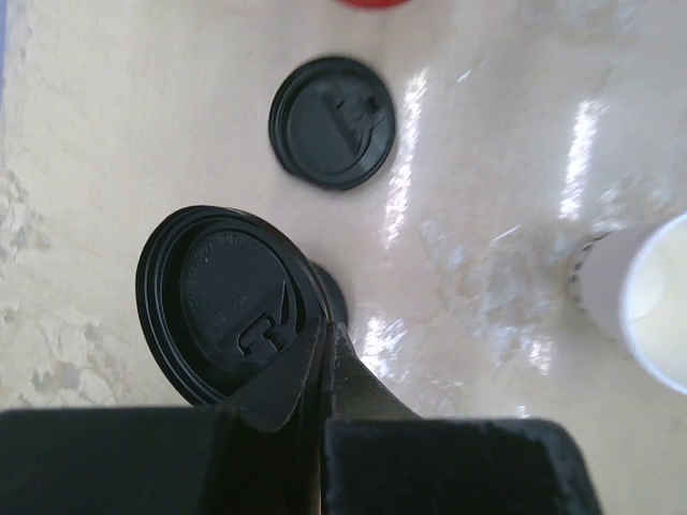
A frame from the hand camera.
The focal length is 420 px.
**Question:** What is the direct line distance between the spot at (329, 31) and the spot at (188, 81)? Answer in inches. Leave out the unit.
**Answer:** 4.6

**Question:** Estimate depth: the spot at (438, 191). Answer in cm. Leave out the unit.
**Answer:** 30.1

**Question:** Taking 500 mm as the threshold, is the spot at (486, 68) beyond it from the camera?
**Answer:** No.

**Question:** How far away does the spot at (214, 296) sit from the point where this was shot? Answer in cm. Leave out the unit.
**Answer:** 16.4

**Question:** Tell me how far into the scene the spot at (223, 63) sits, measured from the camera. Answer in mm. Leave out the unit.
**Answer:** 319

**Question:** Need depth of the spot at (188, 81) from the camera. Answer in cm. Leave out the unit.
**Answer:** 32.4

